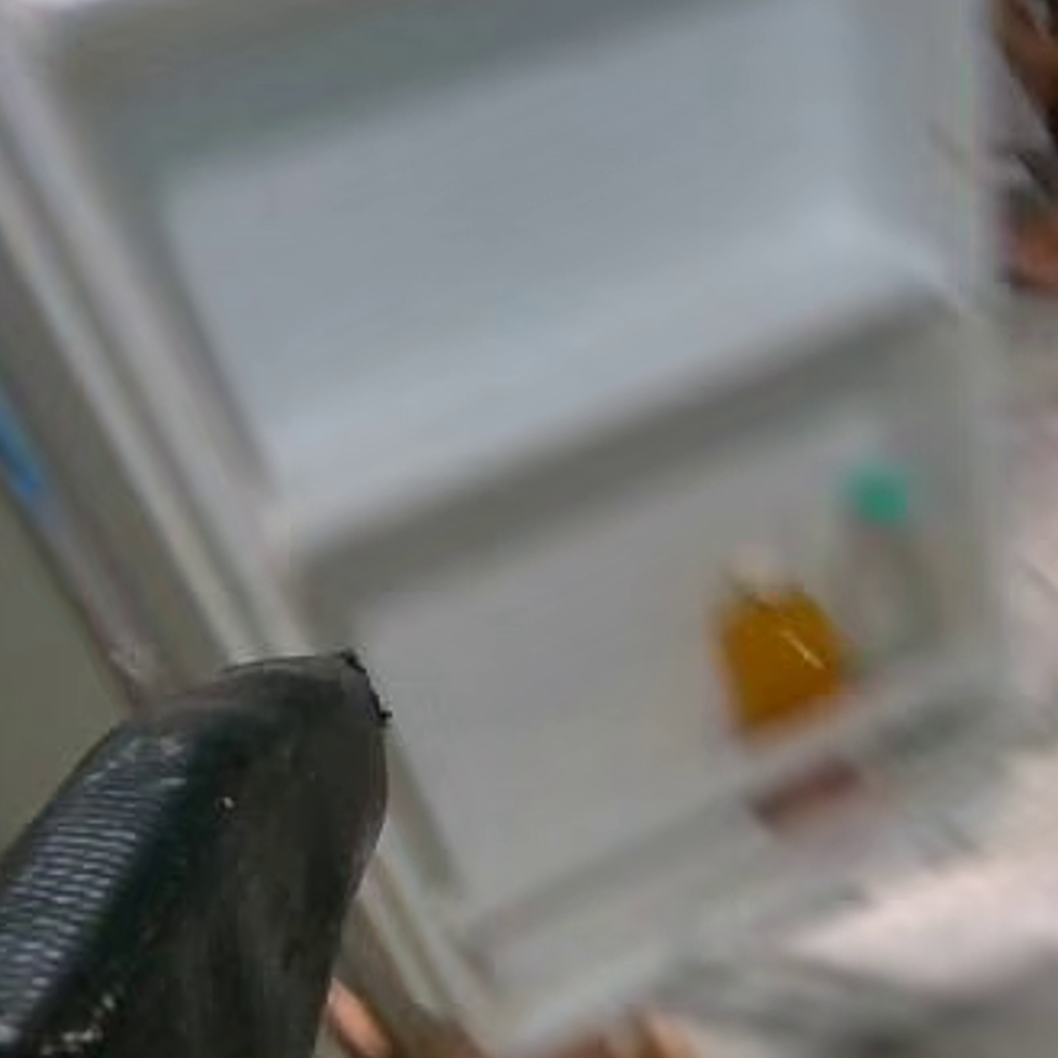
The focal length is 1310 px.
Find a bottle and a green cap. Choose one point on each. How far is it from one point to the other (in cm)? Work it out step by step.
Bottle: pixel (882, 564), depth ≈ 70.3 cm
Green cap: pixel (876, 490), depth ≈ 67.7 cm
Gap across the image ≈ 3.7 cm
Depth gap = 70.3 − 67.7 = 2.6 cm
Straight-line distance = √(gap across the image² + depth gap²) = √(3.7² + 2.6²) = 4.5 cm
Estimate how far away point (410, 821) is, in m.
0.66
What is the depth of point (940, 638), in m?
0.74
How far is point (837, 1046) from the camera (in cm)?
100.6
